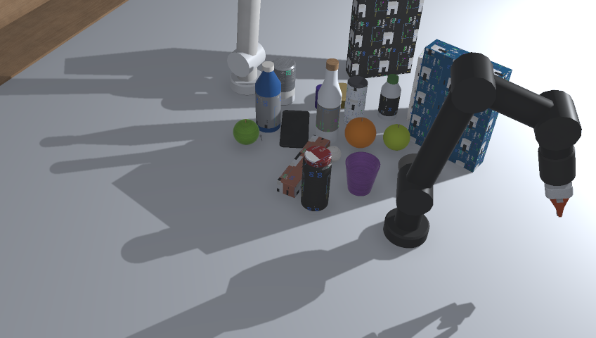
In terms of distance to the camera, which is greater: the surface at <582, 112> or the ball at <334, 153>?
Looks like the surface at <582, 112>.
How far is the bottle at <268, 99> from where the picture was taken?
Looks like 151 cm.
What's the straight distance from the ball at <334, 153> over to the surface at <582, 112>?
The distance is about 76 cm.
